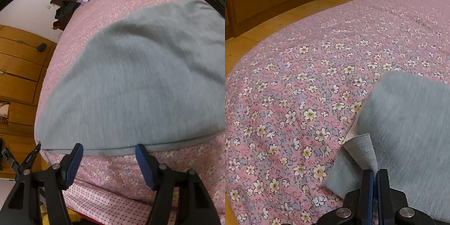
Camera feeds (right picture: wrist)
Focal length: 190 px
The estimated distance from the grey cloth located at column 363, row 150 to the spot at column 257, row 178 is 0.10m.
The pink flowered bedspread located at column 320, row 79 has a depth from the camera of 0.19m.
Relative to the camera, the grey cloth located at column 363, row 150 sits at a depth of 0.12m.
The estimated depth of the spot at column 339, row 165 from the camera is 0.13m.
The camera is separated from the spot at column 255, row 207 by 0.14m.
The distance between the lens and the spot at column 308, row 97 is 0.17m.
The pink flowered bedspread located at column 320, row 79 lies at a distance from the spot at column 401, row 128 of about 0.10m.
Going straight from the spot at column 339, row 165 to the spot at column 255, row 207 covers 0.08m.
